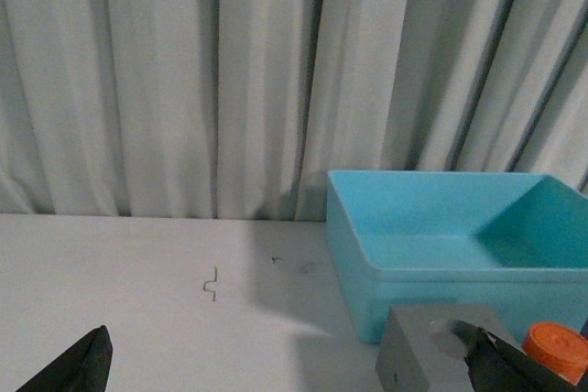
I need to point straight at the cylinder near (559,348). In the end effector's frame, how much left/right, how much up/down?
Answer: Move the gripper 25.0 cm to the right and 18.3 cm down.
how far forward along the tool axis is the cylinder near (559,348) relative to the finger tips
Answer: It's 18.3 cm.
